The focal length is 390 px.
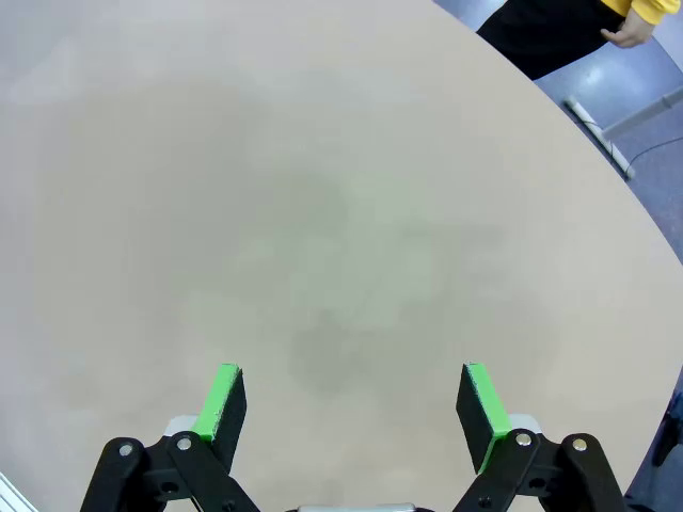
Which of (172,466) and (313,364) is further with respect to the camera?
(313,364)

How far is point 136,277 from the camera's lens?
0.242m

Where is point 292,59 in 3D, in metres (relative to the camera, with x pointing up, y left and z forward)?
(0.163, 0.040, 0.283)

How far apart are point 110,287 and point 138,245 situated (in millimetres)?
36

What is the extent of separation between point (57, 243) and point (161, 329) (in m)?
0.107

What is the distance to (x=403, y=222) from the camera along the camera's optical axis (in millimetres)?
281

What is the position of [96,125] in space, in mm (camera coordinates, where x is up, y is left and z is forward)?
(106, 193, 249)

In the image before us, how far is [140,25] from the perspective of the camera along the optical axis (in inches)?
10.41

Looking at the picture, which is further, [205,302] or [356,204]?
[356,204]

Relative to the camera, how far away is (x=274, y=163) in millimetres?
269

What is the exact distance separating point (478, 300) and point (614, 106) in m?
1.781

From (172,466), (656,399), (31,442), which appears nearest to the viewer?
(172,466)

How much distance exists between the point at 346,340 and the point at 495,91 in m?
0.257

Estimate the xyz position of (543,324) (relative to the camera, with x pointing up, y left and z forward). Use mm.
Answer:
(-53, -167, 293)

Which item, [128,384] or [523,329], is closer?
[128,384]

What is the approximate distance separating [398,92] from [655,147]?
1.891m

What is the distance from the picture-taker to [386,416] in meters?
0.260

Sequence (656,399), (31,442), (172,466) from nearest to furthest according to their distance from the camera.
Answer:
(172,466) → (31,442) → (656,399)

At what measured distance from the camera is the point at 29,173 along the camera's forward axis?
234mm

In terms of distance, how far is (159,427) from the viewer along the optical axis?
9.10 inches

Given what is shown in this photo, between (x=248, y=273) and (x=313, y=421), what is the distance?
0.363ft

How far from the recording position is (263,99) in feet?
0.899

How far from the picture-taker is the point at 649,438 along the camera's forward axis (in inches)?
12.23
